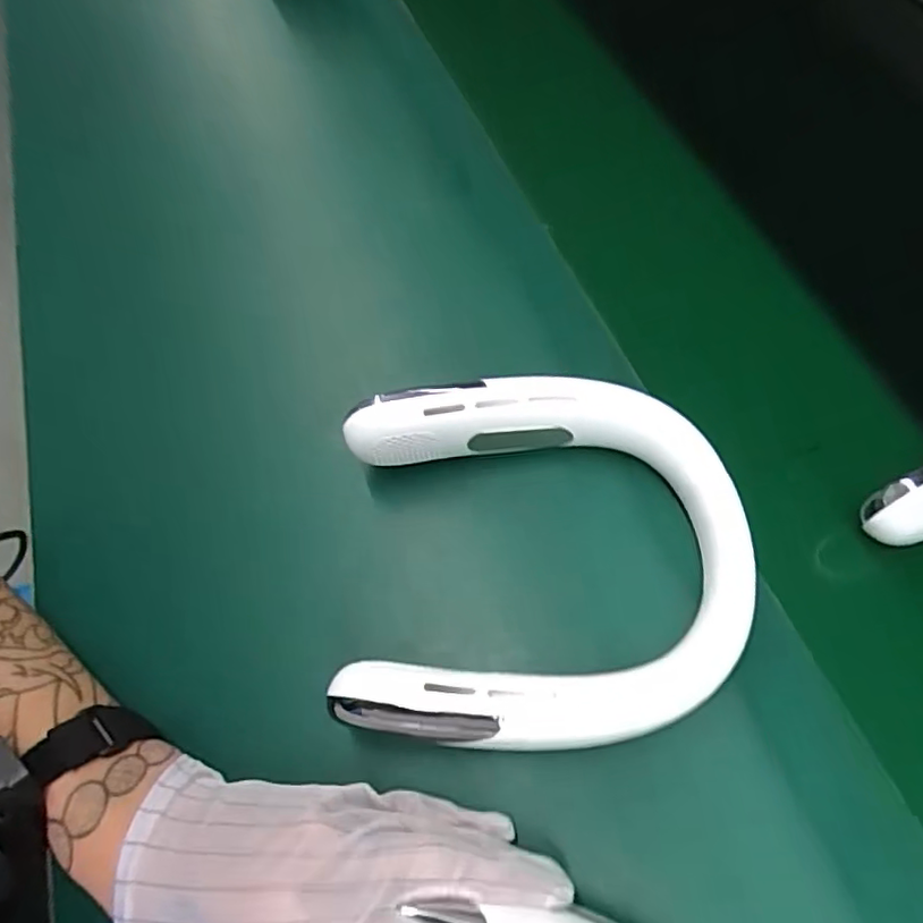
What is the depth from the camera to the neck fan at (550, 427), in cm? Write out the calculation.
Edges: (339, 670), (734, 667)
Actual size parallel to the image plane ≈ 20.2 cm
Apparent size = √((734 − 339)² + (670 − 667)²) = 395 px
Focal length ≈ 660 px
Distance = focal length × actual size ÷ apparent size = 660 × 20.2 ÷ 395 = 33.8 cm
